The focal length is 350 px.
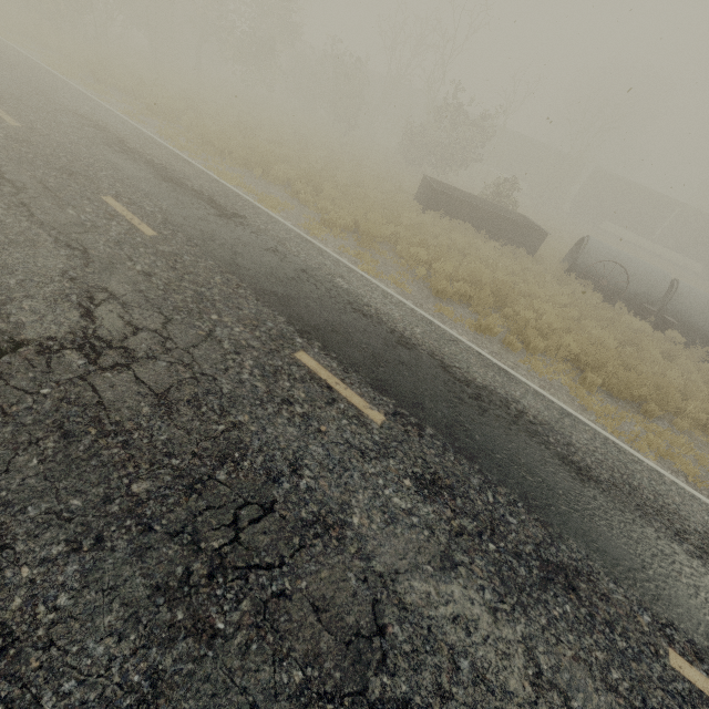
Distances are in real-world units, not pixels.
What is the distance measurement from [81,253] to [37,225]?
892mm

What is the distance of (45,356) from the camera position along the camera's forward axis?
3.60m

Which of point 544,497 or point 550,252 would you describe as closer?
point 544,497

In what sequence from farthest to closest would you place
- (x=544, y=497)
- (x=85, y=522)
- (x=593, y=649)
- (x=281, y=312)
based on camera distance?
(x=281, y=312) > (x=544, y=497) > (x=593, y=649) > (x=85, y=522)

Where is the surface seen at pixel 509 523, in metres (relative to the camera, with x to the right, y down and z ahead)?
(1.70, 1.86, 3.90)

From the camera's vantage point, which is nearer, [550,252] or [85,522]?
[85,522]

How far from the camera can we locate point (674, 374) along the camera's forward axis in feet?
32.9

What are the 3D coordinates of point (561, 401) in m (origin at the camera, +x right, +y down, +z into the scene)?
(4.07, 0.93, 6.98)

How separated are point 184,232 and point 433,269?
667 centimetres

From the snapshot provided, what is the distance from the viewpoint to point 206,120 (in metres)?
15.0

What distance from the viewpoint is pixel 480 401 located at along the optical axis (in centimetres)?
561

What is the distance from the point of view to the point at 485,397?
5.79 m

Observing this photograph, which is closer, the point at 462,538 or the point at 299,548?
the point at 299,548

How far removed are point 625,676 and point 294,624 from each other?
294 cm

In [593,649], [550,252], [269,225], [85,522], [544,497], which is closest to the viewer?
[85,522]

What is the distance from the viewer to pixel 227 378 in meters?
4.14

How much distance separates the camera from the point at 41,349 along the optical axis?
3641mm

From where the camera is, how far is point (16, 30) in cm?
1630

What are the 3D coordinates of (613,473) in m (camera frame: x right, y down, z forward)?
(3.94, 1.81, 5.39)

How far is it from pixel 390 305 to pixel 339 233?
3927 millimetres

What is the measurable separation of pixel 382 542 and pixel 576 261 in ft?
51.8
